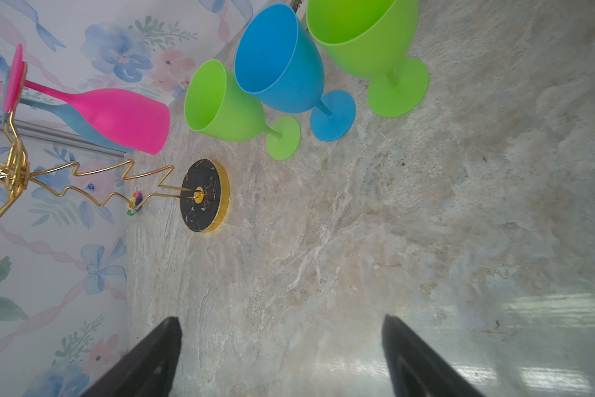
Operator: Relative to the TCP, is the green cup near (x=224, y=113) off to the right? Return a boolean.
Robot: false
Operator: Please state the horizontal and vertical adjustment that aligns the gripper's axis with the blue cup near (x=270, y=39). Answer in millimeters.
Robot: 8 left, then 119 up
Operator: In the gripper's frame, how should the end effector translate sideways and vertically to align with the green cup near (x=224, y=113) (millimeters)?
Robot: 63 left, then 48 up
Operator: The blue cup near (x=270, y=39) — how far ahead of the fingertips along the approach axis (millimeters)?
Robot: 246
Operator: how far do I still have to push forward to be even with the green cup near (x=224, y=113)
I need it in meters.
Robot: 0.221
